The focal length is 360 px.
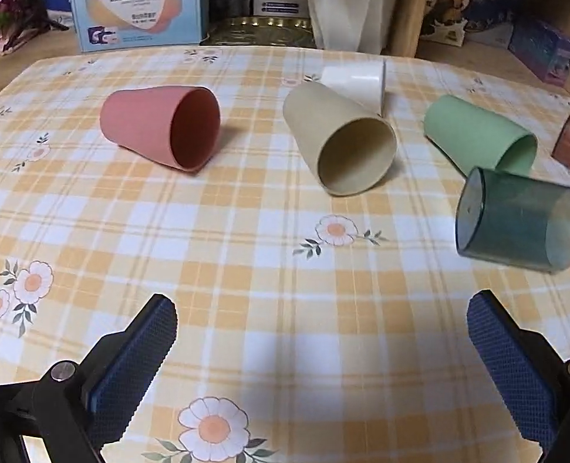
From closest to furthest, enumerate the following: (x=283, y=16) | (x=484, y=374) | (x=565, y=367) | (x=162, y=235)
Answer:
(x=565, y=367) → (x=484, y=374) → (x=162, y=235) → (x=283, y=16)

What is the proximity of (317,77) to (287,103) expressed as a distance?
0.488 feet

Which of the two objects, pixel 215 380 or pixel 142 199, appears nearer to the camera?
pixel 215 380

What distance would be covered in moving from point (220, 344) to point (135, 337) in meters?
0.12

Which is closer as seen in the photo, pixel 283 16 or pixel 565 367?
pixel 565 367

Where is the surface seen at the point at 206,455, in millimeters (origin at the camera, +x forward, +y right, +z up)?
(163, -44, -120)

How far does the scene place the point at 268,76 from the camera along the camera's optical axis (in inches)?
17.19

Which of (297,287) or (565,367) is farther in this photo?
(297,287)

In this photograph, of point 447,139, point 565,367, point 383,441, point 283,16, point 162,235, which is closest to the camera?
point 565,367

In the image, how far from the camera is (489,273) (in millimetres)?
242

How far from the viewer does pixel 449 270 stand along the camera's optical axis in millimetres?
245

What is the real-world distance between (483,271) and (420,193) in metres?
0.09

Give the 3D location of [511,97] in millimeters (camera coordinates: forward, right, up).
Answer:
(451, 348, 201)

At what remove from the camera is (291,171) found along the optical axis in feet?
1.02

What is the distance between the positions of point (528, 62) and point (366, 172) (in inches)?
26.07

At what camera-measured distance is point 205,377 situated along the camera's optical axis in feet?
0.64

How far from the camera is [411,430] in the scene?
172 millimetres

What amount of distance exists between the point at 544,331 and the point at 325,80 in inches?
12.41

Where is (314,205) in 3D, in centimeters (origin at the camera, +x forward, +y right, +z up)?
(28.5, 2.3, 2.1)

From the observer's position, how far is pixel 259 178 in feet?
1.00

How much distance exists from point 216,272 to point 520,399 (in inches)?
7.94

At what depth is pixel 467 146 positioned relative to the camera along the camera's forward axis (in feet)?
0.93

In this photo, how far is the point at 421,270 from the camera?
245mm
